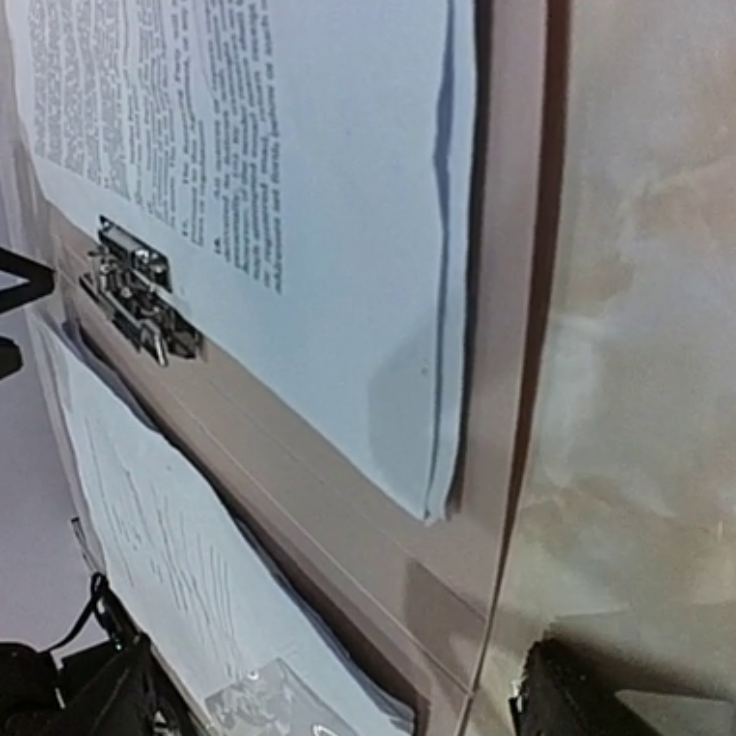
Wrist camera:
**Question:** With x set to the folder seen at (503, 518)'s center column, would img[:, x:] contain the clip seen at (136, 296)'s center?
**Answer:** no

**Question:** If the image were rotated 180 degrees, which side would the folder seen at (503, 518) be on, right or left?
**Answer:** left

